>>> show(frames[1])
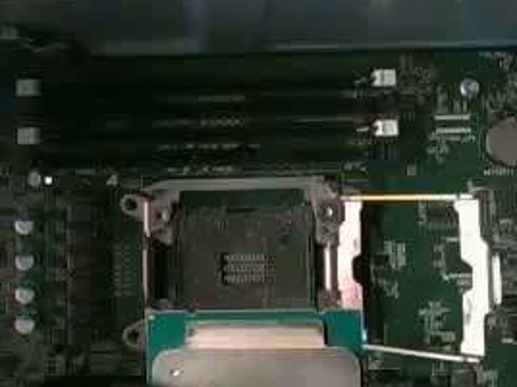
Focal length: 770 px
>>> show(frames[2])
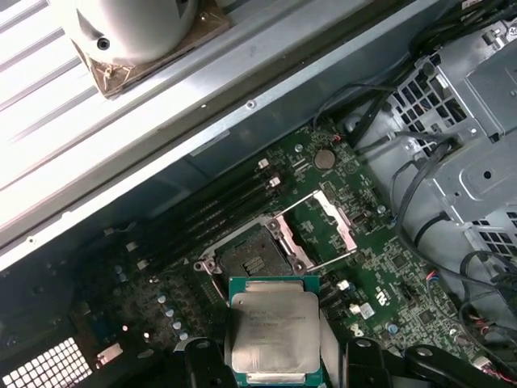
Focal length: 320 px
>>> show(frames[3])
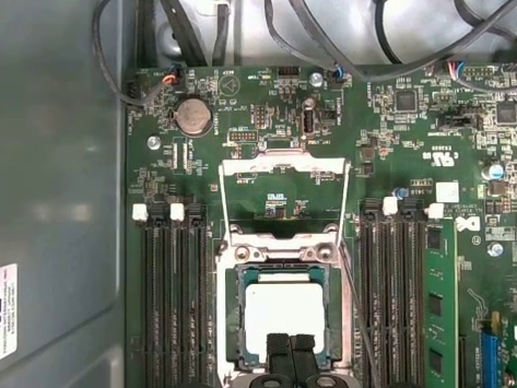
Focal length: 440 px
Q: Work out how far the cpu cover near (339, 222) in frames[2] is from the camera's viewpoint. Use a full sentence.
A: In camera coordinates, the cpu cover near (339, 222) in frames[2] has a depth of 31.4 centimeters.
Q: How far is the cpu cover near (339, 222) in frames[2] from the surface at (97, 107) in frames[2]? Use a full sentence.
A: Between the cpu cover near (339, 222) in frames[2] and the surface at (97, 107) in frames[2], the distance is 28.8 centimeters.
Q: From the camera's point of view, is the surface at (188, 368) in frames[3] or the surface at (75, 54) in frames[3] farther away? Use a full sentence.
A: As for the surface at (75, 54) in frames[3] and the surface at (188, 368) in frames[3], the farther away is the surface at (188, 368) in frames[3].
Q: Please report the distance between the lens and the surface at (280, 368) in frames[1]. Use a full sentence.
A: Looking through the camera, the surface at (280, 368) in frames[1] is about 16.5 centimeters away.
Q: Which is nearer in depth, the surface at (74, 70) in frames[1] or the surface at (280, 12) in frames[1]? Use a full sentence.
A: When the surface at (74, 70) in frames[1] and the surface at (280, 12) in frames[1] are compared by distance to the camera, the closer is the surface at (280, 12) in frames[1].
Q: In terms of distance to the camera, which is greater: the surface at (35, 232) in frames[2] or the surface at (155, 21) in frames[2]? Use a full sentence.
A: Of the pair the surface at (35, 232) in frames[2] and the surface at (155, 21) in frames[2], the one farther out is the surface at (155, 21) in frames[2].
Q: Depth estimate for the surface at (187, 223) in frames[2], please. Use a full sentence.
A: The distance from the camera to the surface at (187, 223) in frames[2] is 31.7 centimeters.
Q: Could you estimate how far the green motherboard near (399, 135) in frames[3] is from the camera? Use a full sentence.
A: Measured from the camera, the green motherboard near (399, 135) in frames[3] is 24.7 centimeters away.
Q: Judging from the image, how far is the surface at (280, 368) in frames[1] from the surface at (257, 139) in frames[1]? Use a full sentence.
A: The surface at (280, 368) in frames[1] and the surface at (257, 139) in frames[1] are 17.3 centimeters apart.
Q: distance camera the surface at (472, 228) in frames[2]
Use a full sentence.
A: The range from the camera to the surface at (472, 228) in frames[2] is 32.0 centimeters.
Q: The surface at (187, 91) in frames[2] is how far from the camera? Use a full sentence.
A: In camera coordinates, the surface at (187, 91) in frames[2] has a depth of 35.0 centimeters.
